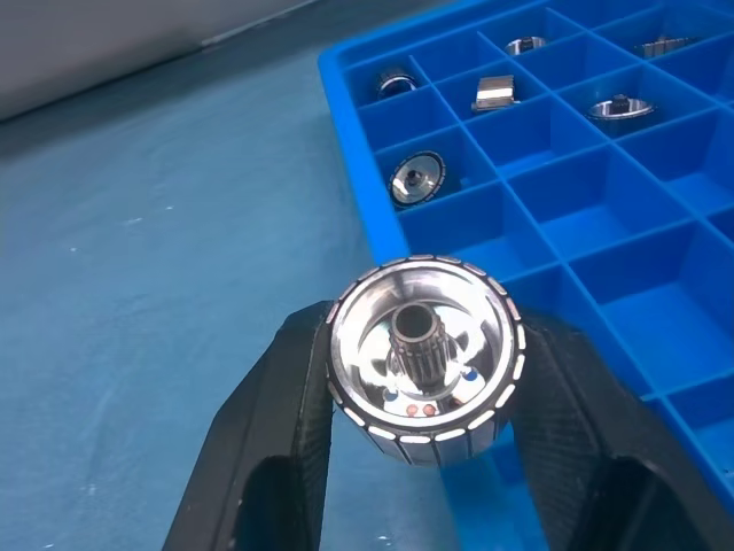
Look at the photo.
spatial distance pixel (604,132) to the metal rollers @ (424,356) (cm) = 20.2
the metal rollers @ (424,356) distance to camera (cm) = 8.1
pixel (494,233) camera depth (cm) = 21.8
pixel (604,132) camera depth (cm) = 22.6
pixel (333,223) or pixel (318,484) nearer camera = pixel (318,484)
point-to-point distance pixel (381,165)–pixel (178,515) (cm) = 21.7
pixel (228,458) depth value (cm) = 6.2
